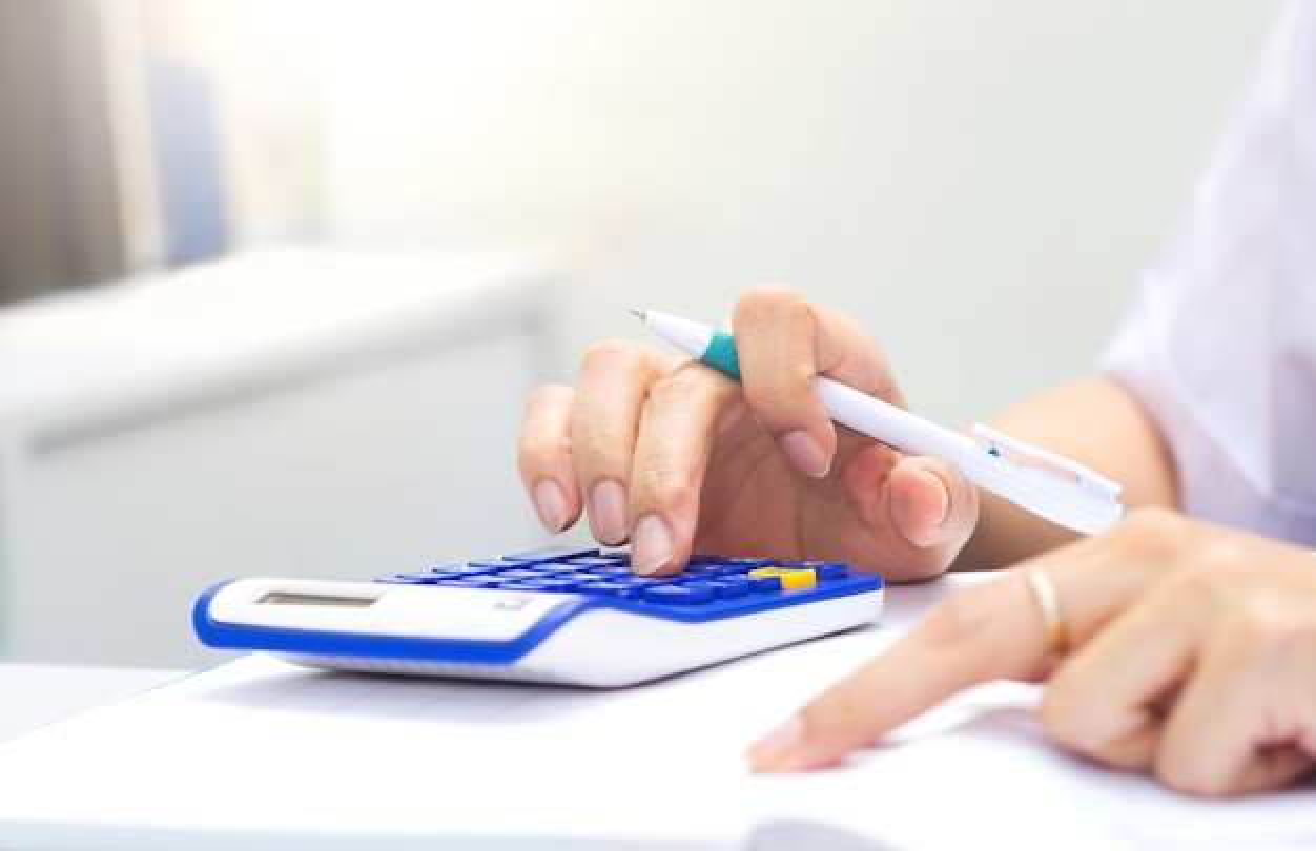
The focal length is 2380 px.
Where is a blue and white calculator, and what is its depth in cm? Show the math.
Pixel: (541, 616)
Opposite edges: (194, 623), (881, 604)
Size in the image = √((881 - 194)² + (623 - 604)²) = 687 px
Physical size ≈ 14.9 cm
Depth = focal length × physical size / size in the image = 2380 × 14.9 / 687 = 51.6 cm
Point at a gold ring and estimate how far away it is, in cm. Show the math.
Pixel: (1047, 608)
Opposite edges: (1035, 568), (1060, 654)
Size in the image = √((1060 - 1035)² + (654 - 568)²) = 90 px
Physical size ≈ 1.8 cm
Depth = focal length × physical size / size in the image = 2380 × 1.8 / 90 = 47.6 cm
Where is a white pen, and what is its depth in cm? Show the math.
Pixel: (928, 438)
Opposite edges: (633, 312), (1121, 513)
Size in the image = √((1121 - 633)² + (513 - 312)²) = 528 px
Physical size ≈ 13.4 cm
Depth = focal length × physical size / size in the image = 2380 × 13.4 / 528 = 60.4 cm
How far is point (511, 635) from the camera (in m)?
0.49
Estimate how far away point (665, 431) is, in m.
0.60
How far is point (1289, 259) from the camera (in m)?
0.80
